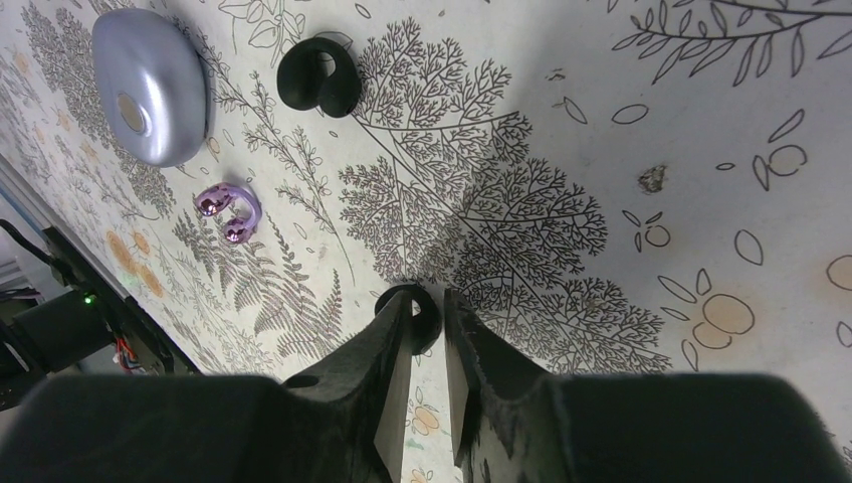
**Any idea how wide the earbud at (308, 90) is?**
roughly 2.5 centimeters

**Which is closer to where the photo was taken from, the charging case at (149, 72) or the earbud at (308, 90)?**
the earbud

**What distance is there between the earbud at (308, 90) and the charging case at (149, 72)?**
roughly 7.3 centimeters

